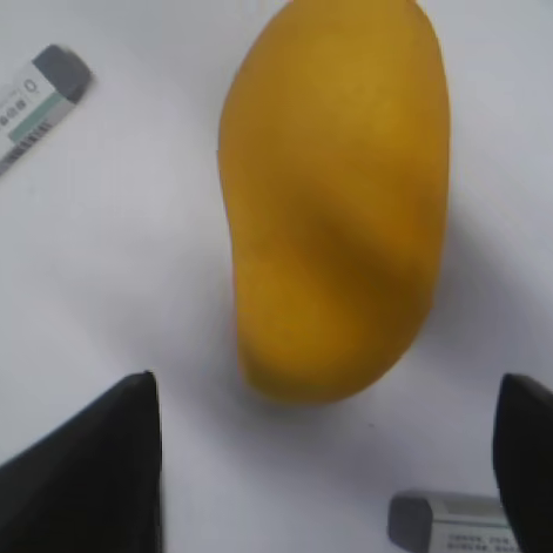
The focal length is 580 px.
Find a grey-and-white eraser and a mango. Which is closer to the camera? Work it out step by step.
Grey-and-white eraser: pixel (47, 88), depth: about 17.5 cm
Mango: pixel (334, 135), depth: about 13.8 cm
Comparison: 13.8 < 17.5
Closer: mango
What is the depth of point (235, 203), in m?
0.156
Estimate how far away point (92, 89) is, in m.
0.187
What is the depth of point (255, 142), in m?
0.147
